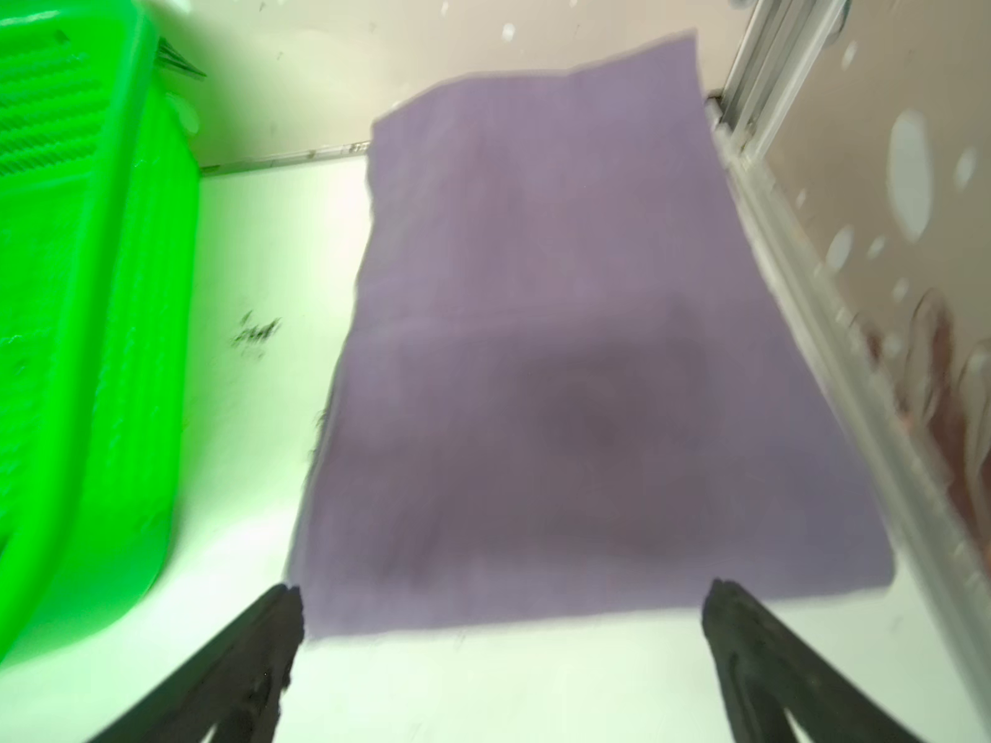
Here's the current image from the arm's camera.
**how far till the fingertips are even with the green basket at (41, 323)
[A] 15.1 inches
[B] 7.4 inches
[C] 30.8 inches**
B

**Can you confirm the green basket at (41, 323) lies to the right of the end effector?
[A] Yes
[B] No**
B

